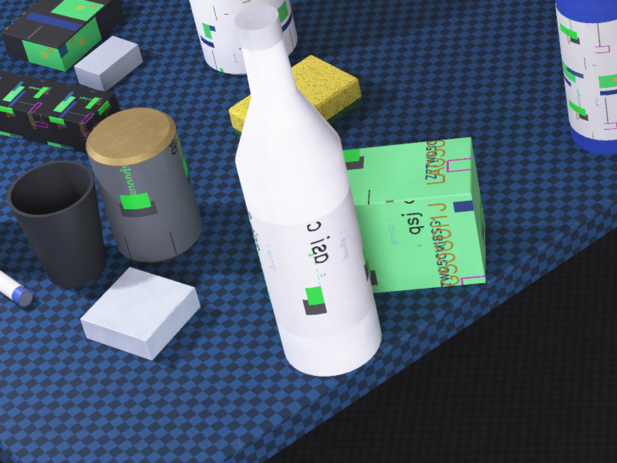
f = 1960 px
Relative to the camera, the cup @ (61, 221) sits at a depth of 1.55 meters.
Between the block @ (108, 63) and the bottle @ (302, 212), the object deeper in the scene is the block.
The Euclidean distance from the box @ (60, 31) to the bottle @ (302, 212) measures 0.57 meters.
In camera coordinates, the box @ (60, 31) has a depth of 1.86 meters.
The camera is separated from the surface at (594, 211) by 1.57 meters.
